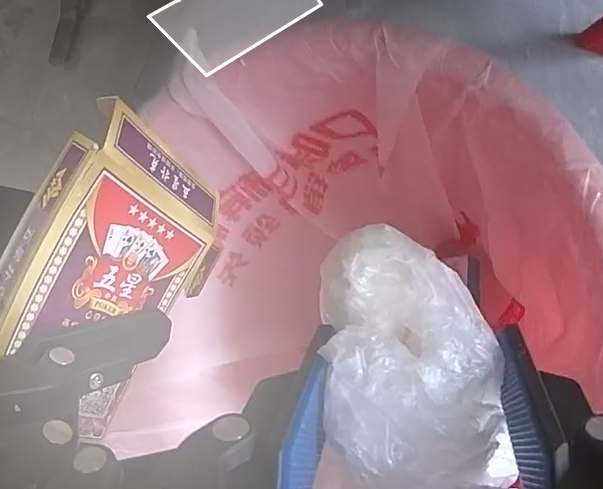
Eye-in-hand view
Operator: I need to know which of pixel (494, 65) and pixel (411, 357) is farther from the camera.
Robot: pixel (494, 65)
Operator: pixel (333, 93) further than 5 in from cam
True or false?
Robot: true
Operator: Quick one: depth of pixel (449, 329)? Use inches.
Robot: around 4 in
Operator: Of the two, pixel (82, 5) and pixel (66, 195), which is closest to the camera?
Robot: pixel (66, 195)
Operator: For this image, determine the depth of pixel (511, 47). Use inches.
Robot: around 17 in
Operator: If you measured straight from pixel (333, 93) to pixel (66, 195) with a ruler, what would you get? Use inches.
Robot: around 6 in
